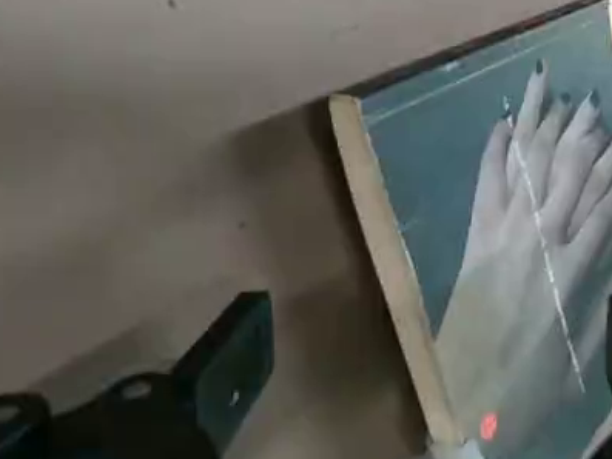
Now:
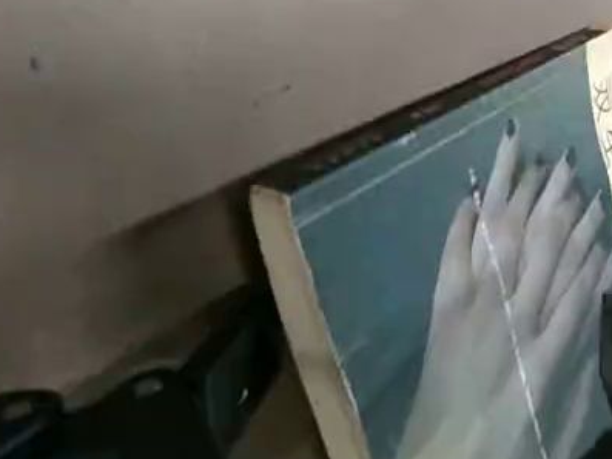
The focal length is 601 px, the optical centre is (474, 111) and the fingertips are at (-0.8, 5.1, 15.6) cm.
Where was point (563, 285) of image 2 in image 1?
[588, 207]
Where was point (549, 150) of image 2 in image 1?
[575, 89]
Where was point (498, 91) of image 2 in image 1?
[530, 33]
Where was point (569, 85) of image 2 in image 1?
[593, 34]
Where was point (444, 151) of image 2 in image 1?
[482, 79]
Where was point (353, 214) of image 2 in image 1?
[410, 121]
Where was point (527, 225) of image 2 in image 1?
[556, 150]
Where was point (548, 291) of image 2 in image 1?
[573, 209]
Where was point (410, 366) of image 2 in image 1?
[455, 248]
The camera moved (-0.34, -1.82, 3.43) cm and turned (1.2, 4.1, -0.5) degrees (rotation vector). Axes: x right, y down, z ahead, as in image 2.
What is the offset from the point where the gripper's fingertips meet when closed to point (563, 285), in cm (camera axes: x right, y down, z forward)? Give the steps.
Match in image 1: (588, 207)
Lens distortion: small
Corrected for the turn = (588, 207) rotated by (-1.2, -4.1, 0.5) degrees = (543, 220)
Disparity in y = 220 − 285 = -65 px
Pixels from centre = 220 − 111 = 109 px
Depth = (focal length × move down − pixels from centre × move ahead) ÷ disparity = (601 × (-1.82) − 109 × 3.43) ÷ (-65) = (-1093.82 − 373.87) ÷ (-65) = -1467.69 ÷ (-65) = 22.6 cm
Right of the camera = (x − centre x) × depth ÷ focal length = (563 − 474) × 22.6 ÷ 601 = 3.3 cm
Down from the camera = (y − centre y) × depth ÷ focal length = (285 − 111) × 22.6 ÷ 601 = 6.5 cm
From the fingertips = (right, down, depth) − fingertips = (3.3, 6.5, 22.6) − (-0.8, 5.1, 15.6) = (4.1, 1.4, 7.0) cm
Is that point where the fingertips would close? no
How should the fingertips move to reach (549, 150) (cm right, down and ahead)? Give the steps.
Match in image 1: (575, 89)
Lens distortion: small
Corrected for the turn = (575, 89) rotated by (-1.2, -4.1, 0.5) degrees = (531, 102)
Disparity in y = 102 − 150 = -48 px
Pixels from centre = 102 − 111 = -9 px
Depth = (focal length × move down − pixels from centre × move ahead) ÷ disparity = (601 × (-1.82) − (-9) × 3.43) ÷ (-48) = (-1093.82 − (-30.87)) ÷ (-48) = -1062.95 ÷ (-48) = 22.1 cm
Right of the camera = (x − centre x) × depth ÷ focal length = (549 − 474) × 22.1 ÷ 601 = 2.8 cm
Down from the camera = (y − centre y) × depth ÷ focal length = (150 − 111) × 22.1 ÷ 601 = 1.4 cm
From the fingertips = (right, down, depth) − fingertips = (2.8, 1.4, 22.1) − (-0.8, 5.1, 15.6) = (3.6, -3.7, 6.5) cm
Is that point where the fingertips would close? no
